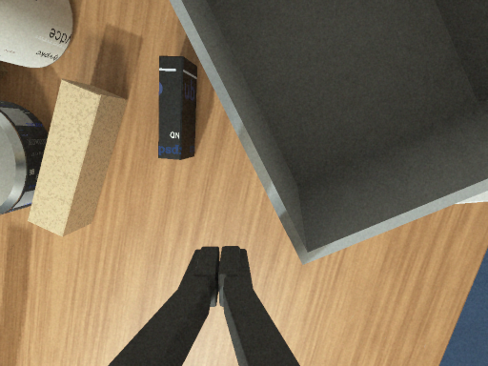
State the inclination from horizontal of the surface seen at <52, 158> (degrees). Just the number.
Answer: 0
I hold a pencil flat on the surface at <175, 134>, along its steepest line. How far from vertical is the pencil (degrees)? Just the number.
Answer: 87
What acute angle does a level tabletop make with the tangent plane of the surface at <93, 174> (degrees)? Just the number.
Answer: 90
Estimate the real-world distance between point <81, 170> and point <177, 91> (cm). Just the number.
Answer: 8.4
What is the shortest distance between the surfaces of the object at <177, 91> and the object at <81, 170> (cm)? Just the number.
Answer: 3.6
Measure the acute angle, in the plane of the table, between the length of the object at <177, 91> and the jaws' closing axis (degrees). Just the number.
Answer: 86
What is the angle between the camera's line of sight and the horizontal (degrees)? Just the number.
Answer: 77
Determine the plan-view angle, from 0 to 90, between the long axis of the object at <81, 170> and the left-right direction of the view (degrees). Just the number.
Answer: 68
